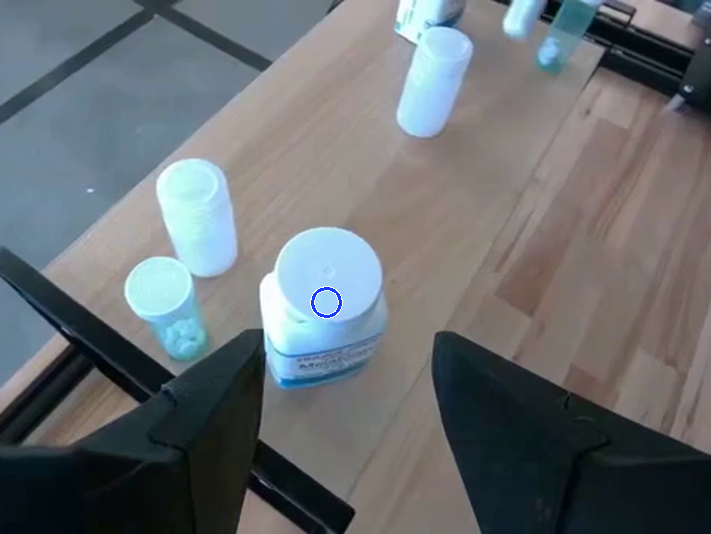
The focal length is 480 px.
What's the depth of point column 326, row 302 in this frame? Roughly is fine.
0.17 m
